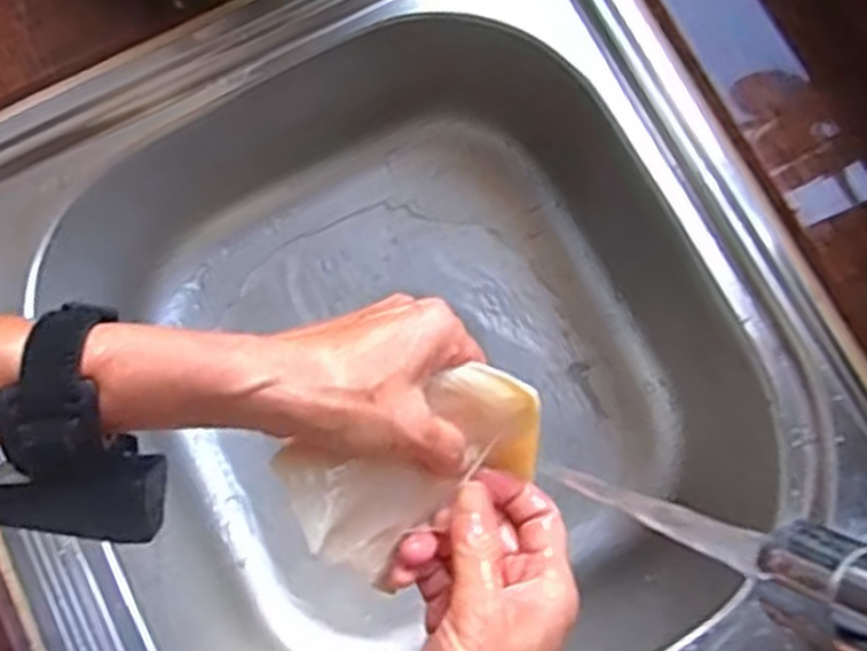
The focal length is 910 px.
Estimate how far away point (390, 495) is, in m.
0.378
